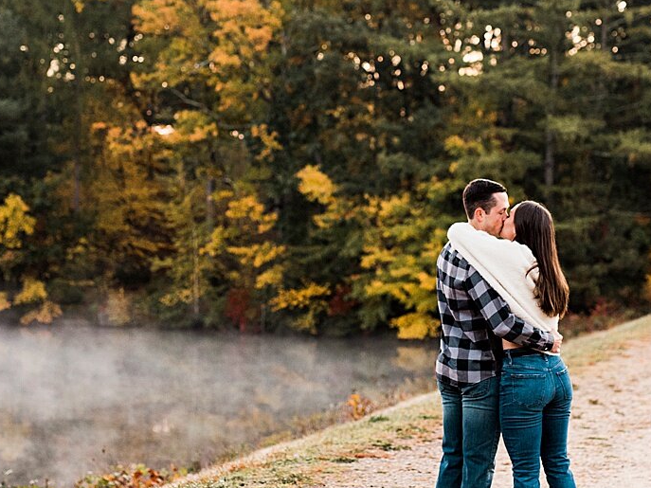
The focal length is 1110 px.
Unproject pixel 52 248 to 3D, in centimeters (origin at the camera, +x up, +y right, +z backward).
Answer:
(-10, -671, -2759)

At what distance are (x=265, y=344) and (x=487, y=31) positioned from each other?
7930 millimetres

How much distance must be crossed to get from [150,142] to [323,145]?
449cm

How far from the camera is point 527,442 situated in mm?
4768

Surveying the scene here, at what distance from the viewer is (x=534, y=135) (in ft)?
67.2

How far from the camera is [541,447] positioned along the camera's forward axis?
4.88 metres

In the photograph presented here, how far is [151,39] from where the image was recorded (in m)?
27.6

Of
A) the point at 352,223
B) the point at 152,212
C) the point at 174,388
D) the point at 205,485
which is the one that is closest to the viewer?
the point at 205,485

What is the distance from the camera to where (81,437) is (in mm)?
14994

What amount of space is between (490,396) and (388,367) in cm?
1501

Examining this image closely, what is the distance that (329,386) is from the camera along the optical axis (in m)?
18.1

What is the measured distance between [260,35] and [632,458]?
1668cm

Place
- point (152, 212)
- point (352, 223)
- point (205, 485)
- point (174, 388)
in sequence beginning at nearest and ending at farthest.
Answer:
point (205, 485) < point (174, 388) < point (352, 223) < point (152, 212)

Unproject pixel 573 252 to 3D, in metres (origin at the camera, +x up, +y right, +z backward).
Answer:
(-0.16, 4.72, -20.90)

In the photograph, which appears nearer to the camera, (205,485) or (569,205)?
(205,485)

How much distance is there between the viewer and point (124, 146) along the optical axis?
84.3 feet

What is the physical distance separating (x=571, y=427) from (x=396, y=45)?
42.0ft

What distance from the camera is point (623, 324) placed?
62.3ft

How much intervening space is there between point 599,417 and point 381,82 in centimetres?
1471

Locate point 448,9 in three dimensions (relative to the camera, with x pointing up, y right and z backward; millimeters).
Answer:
(4503, 2361, -20900)

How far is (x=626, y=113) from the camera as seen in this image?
21.7 m

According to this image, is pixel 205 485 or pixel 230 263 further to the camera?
pixel 230 263

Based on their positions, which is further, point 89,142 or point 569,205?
point 89,142
